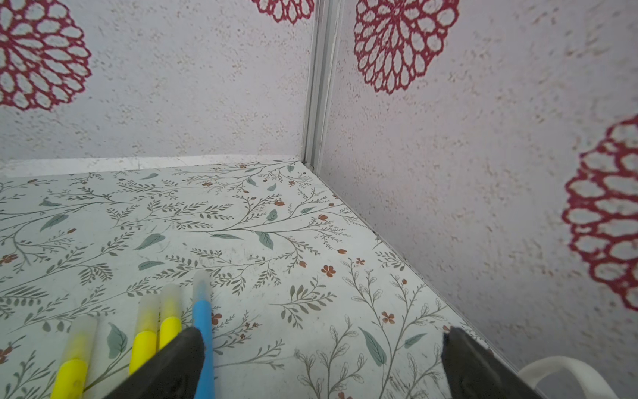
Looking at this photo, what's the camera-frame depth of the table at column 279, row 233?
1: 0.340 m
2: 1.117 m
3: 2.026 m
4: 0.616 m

1

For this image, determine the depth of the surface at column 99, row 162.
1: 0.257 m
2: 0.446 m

2

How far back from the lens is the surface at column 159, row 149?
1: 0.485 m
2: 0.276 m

1

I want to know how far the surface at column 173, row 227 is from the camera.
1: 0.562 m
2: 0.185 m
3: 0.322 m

3

